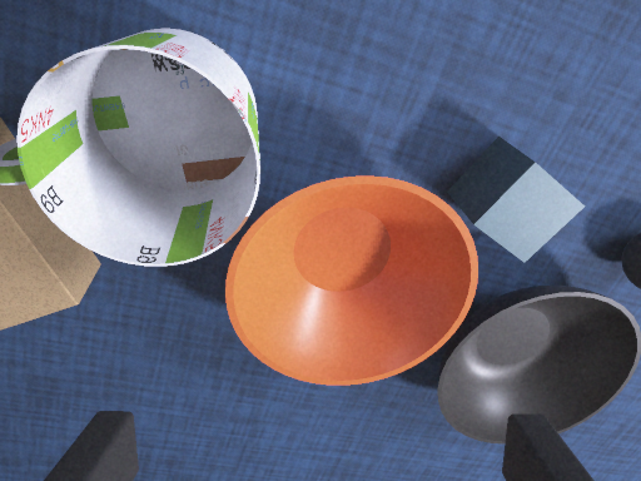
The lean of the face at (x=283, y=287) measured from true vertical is 42 degrees.
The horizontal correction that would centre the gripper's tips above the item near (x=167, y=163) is 7 centimeters.
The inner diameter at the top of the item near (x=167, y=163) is 9 centimeters.
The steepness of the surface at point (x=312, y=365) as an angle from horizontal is 61 degrees.
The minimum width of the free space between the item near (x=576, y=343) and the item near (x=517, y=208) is 3 centimeters.
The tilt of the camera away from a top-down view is 30 degrees.
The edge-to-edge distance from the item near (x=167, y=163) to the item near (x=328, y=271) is 1 centimeter.
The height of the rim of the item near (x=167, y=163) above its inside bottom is 7 centimeters.
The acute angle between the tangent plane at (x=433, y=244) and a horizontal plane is 52 degrees.
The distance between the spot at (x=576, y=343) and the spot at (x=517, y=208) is 16 centimeters.
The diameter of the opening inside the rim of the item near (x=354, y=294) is 13 centimeters.
